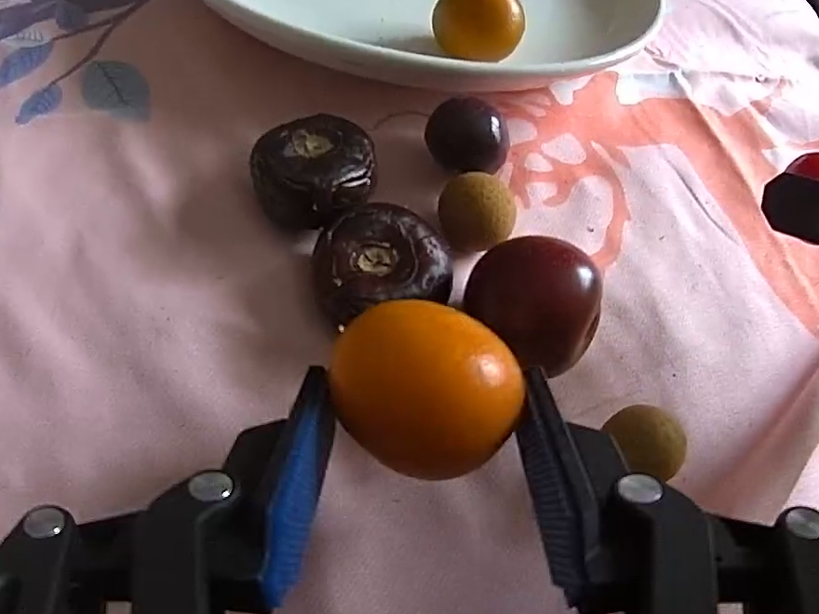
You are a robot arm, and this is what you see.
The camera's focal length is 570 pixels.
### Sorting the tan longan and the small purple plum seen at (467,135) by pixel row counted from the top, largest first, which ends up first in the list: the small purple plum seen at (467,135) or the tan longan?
the tan longan

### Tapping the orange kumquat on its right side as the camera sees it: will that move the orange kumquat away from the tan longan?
yes

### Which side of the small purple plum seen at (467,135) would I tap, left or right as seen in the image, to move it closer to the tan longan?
left

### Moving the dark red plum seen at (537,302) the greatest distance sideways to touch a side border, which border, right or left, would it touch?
left

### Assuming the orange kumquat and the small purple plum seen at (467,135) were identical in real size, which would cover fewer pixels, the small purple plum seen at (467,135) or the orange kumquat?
the small purple plum

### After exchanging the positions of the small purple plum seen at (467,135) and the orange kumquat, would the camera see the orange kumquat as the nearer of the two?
no

